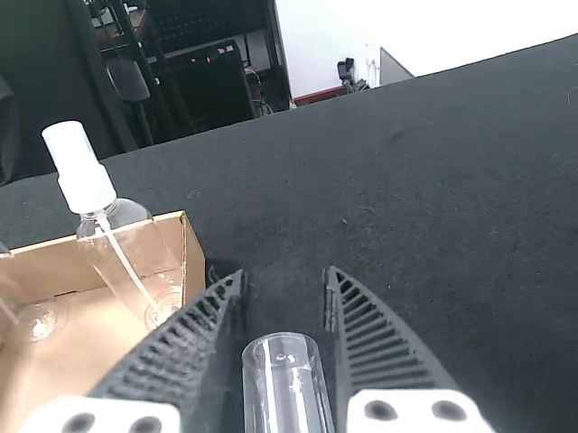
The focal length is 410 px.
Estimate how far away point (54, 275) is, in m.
0.291
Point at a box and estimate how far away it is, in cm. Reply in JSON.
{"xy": [99, 331], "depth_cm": 27.5}
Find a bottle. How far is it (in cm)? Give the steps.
Location: (121, 243)
Edges: (79, 244), (134, 202)
Size in pixels = √((134 − 79)² + (244 − 202)²) = 69 px
Physical size ≈ 3.3 cm
Distance from the camera = focal length × physical size / size in pixels = 410 × 3.3 / 69 = 19.6 cm
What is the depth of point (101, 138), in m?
0.737
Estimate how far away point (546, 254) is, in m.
0.245
